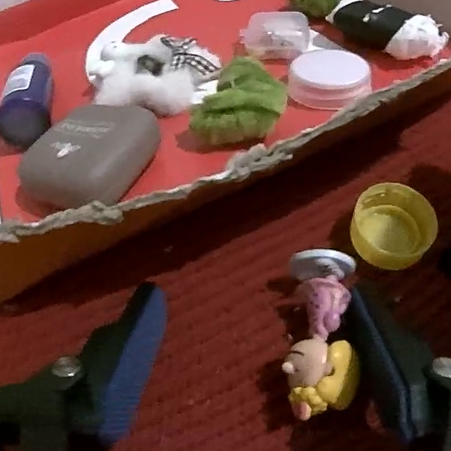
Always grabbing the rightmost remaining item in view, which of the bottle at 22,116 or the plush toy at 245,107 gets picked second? The bottle.
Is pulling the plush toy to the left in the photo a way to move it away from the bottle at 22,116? No.
